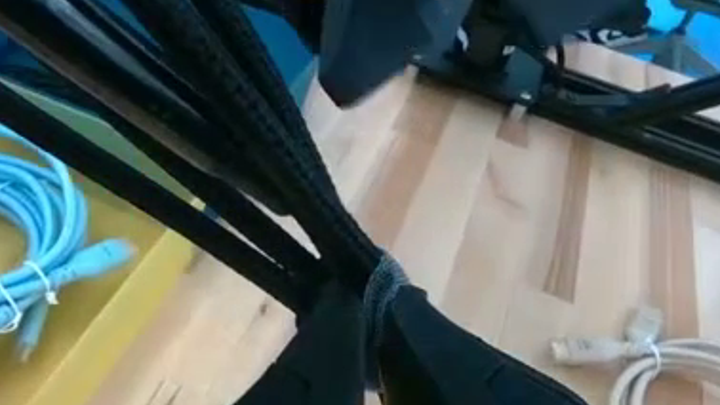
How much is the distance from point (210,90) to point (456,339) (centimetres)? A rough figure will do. ~5 cm
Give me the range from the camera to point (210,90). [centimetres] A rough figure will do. ~10 cm
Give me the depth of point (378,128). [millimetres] ~543 mm
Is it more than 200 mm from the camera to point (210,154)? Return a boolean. false
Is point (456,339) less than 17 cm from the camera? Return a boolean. true
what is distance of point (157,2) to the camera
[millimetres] ~87 mm
